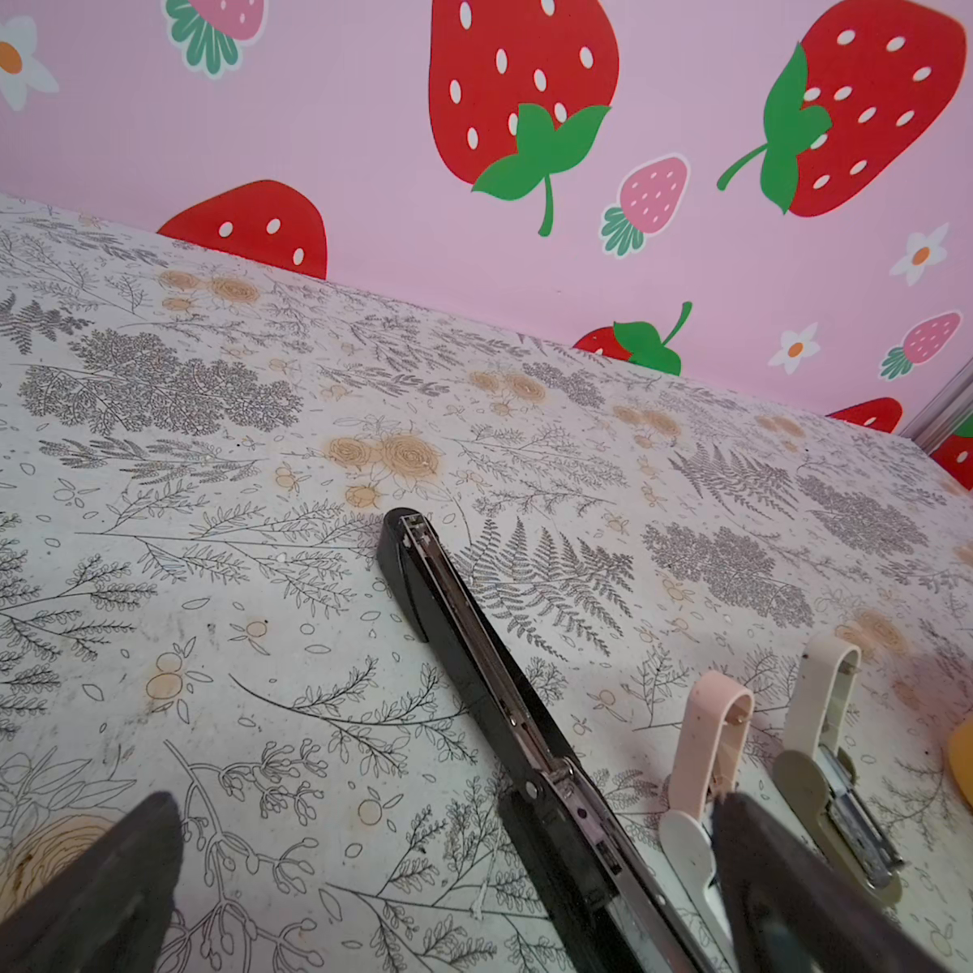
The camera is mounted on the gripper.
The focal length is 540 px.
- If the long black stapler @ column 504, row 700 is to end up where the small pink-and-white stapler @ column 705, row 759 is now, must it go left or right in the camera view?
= right
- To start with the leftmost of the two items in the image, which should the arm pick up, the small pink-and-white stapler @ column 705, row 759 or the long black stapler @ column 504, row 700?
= the long black stapler
